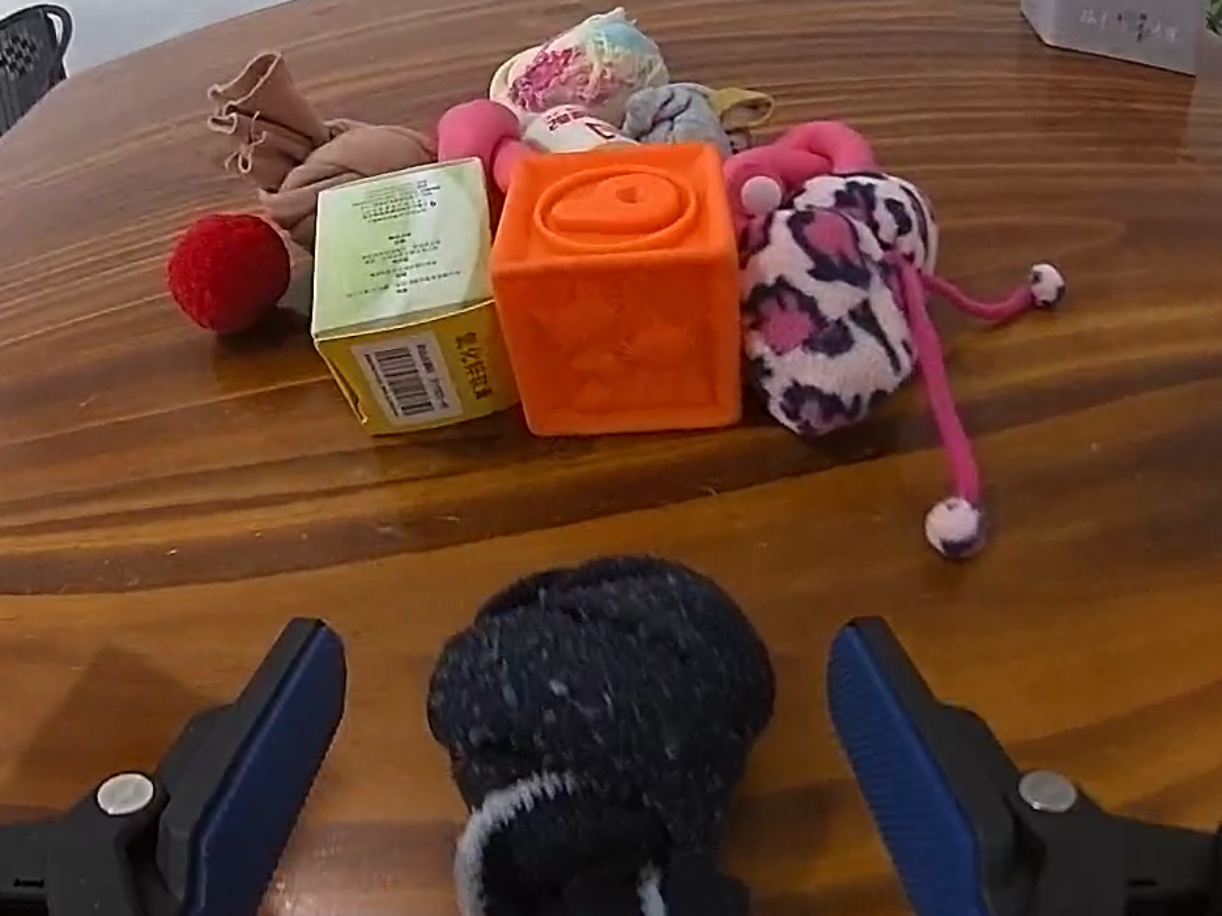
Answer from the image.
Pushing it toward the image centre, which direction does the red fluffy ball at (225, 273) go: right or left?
right
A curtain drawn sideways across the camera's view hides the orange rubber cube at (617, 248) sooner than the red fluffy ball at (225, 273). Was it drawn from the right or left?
right
